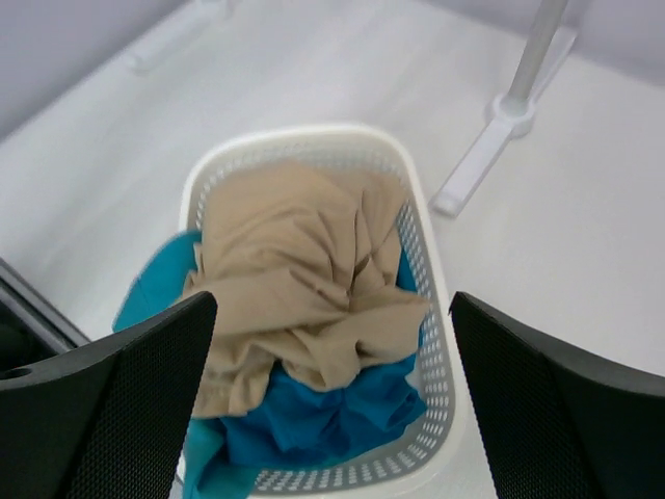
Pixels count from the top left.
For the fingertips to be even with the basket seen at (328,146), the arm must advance 30.0 cm.
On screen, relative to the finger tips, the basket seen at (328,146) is higher.
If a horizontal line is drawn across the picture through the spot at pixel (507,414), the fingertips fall above it.
